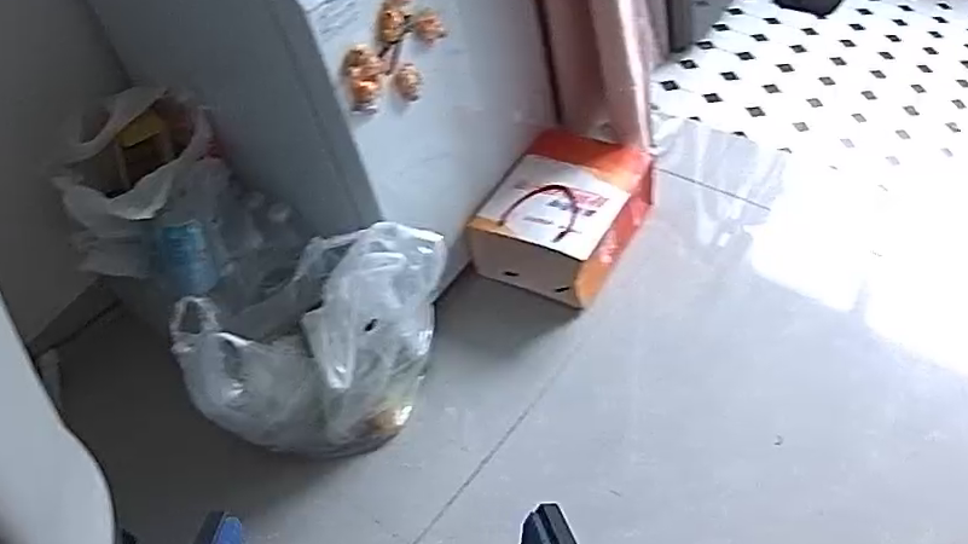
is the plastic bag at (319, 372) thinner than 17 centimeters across No.
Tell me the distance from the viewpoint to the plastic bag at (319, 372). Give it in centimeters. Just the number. 94.9
